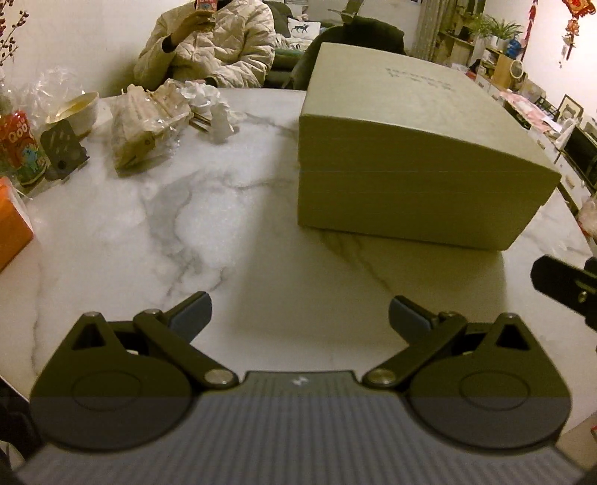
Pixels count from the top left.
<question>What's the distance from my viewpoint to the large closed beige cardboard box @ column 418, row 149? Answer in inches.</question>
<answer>7.0</answer>
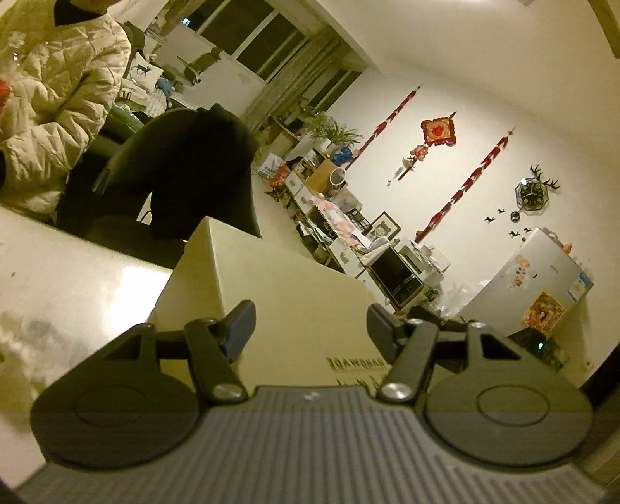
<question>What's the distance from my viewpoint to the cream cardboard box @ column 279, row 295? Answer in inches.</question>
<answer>8.0</answer>
